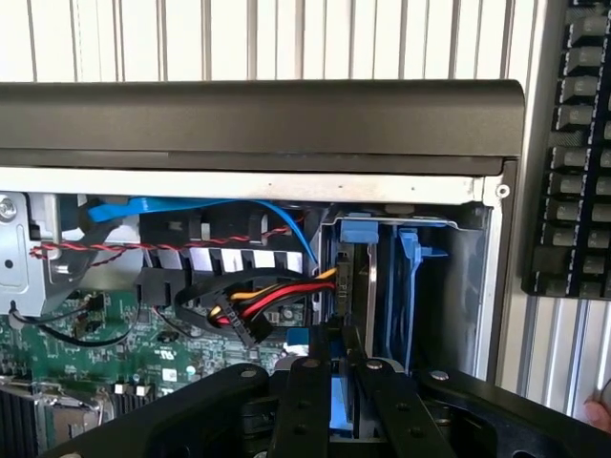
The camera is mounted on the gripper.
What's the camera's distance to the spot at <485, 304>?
6.0 in
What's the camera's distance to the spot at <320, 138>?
5.8 in
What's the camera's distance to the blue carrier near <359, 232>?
6.3 in
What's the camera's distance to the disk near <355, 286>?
6.8 in
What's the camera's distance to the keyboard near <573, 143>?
10.8 in
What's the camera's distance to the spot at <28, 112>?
6.3 in
